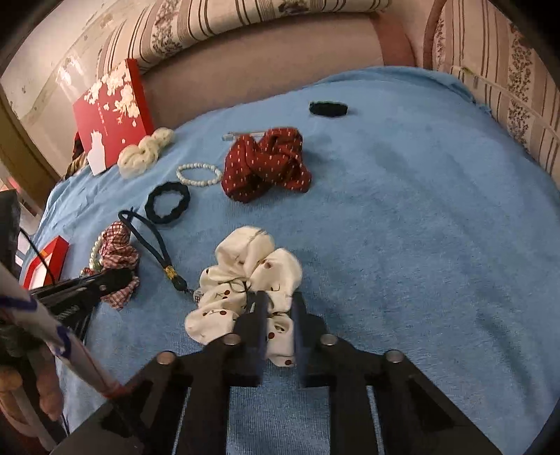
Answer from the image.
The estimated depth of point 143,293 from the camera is 17.3 centimeters.
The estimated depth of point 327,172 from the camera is 18.7 centimeters.
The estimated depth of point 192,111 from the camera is 41.5 centimeters.
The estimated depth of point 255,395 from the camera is 10.8 centimeters.
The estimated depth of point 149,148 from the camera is 30.1 centimeters.
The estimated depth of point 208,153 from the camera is 27.0 centimeters.
